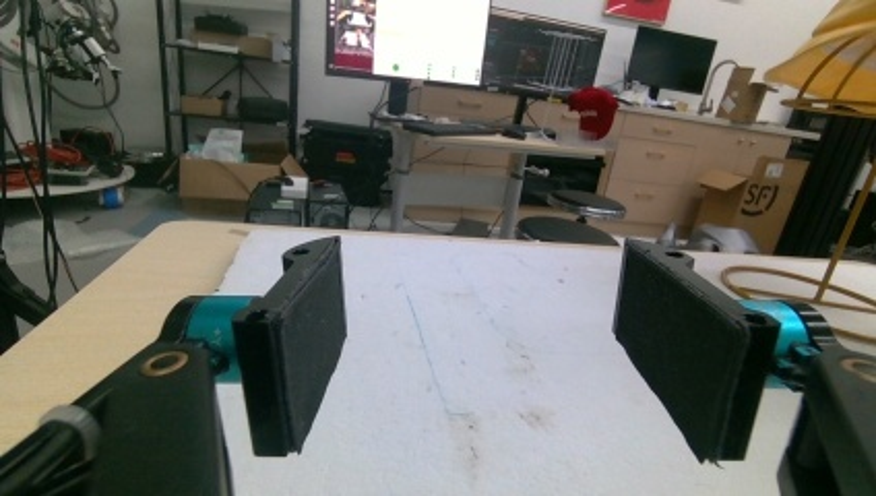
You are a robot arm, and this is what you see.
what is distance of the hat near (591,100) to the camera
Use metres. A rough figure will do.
1.72 m.
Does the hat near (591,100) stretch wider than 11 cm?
Yes.
